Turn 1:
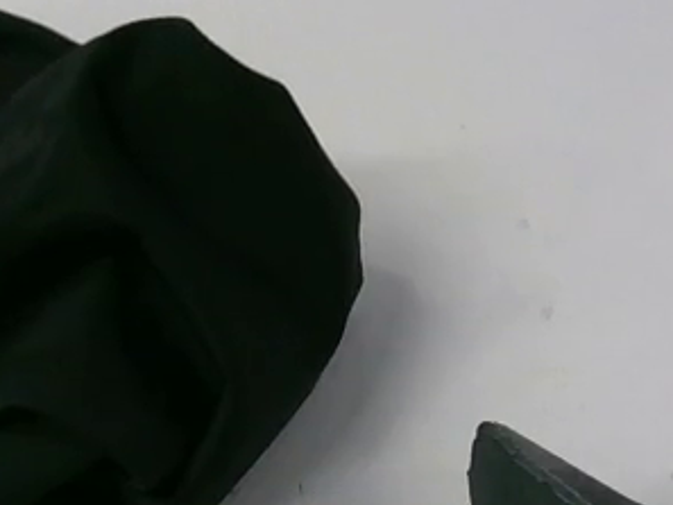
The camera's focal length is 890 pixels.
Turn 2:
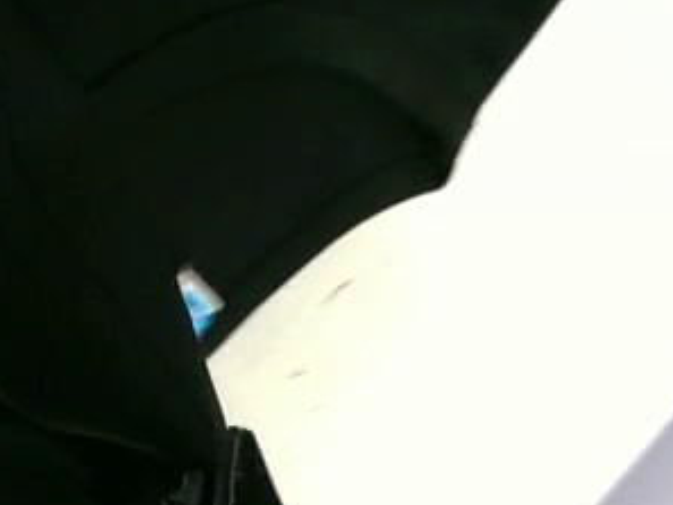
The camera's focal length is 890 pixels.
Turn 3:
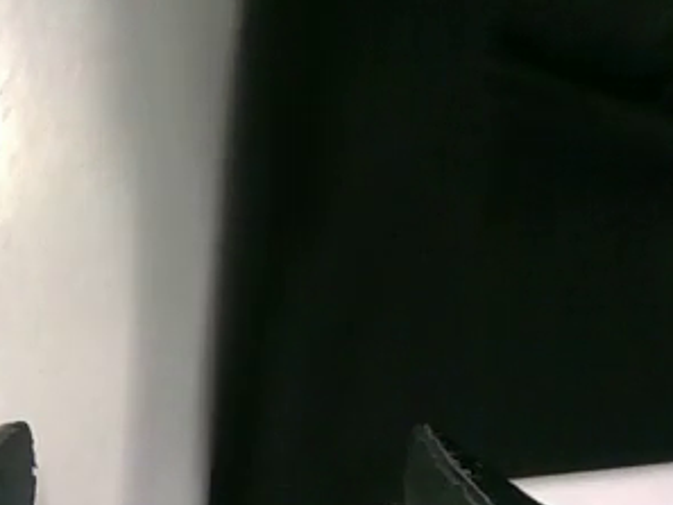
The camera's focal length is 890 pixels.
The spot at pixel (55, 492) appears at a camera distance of 17.7 cm.
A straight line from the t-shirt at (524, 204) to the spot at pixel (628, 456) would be 8.3 cm long.
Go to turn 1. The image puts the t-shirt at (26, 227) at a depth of 20.4 cm.
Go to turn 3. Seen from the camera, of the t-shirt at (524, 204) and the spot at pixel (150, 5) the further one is the t-shirt at (524, 204).
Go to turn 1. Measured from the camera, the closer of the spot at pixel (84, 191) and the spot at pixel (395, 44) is the spot at pixel (84, 191).
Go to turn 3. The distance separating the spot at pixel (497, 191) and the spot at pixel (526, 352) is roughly 4.4 cm.
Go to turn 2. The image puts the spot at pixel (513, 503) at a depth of 41.4 cm.
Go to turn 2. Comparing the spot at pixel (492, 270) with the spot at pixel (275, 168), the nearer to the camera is the spot at pixel (275, 168).
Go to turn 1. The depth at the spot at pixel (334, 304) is 22.9 cm.
